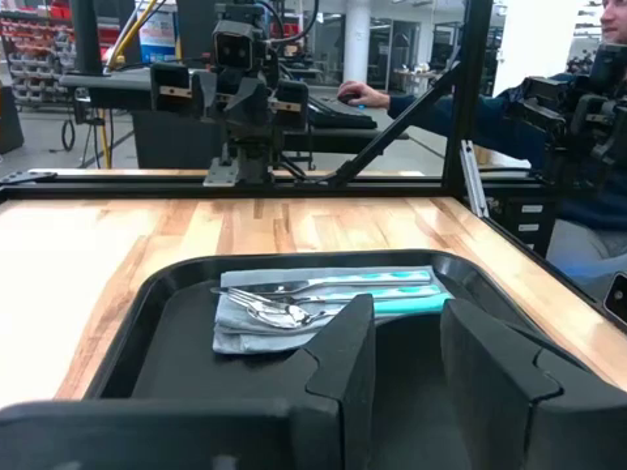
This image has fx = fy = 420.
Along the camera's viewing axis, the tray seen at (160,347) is 35 centimetres out.
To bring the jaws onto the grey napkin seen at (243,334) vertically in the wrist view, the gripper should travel 14 centimetres down.
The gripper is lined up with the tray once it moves 19 centimetres to the left and 15 centimetres down.
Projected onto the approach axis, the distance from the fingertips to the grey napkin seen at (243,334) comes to 21 centimetres.
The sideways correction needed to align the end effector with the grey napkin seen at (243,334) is 12 centimetres to the left.
